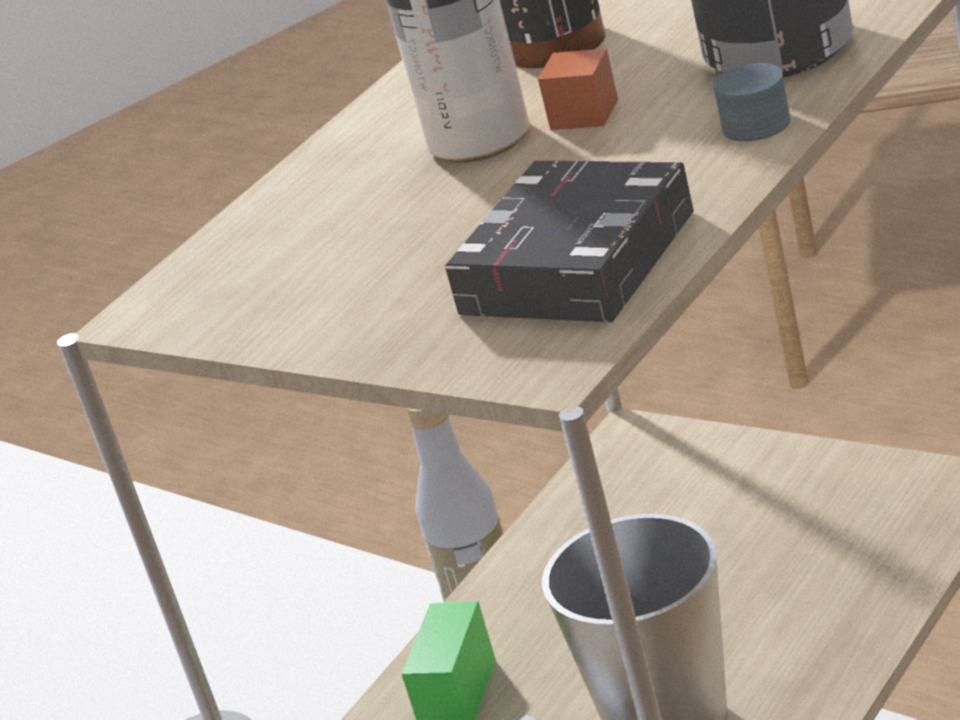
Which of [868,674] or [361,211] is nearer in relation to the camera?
[361,211]

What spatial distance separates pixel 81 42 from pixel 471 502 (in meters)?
3.27

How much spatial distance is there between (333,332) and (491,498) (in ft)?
2.48

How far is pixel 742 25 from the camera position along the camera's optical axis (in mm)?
1141

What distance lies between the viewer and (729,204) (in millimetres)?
1060

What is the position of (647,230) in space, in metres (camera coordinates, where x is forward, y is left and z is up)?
(1.019, -0.073, 0.056)

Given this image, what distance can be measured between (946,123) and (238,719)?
2.69 m

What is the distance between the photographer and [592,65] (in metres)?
1.15

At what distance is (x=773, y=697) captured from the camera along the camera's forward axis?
1.24m

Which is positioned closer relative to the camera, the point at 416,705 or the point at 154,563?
the point at 154,563

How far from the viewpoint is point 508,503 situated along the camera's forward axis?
3360 millimetres

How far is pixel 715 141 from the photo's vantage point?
43.94 inches

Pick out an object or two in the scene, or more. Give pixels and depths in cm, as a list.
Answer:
- cup (666, 633): 115.3 cm
- cylinder (752, 102): 109.6 cm

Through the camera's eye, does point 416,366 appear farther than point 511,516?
No

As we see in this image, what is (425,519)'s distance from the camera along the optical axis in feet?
5.83

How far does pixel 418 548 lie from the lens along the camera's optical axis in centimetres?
331.7

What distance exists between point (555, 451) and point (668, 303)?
2453 mm

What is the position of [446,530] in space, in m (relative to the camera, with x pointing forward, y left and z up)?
(1.773, 0.025, -0.129)
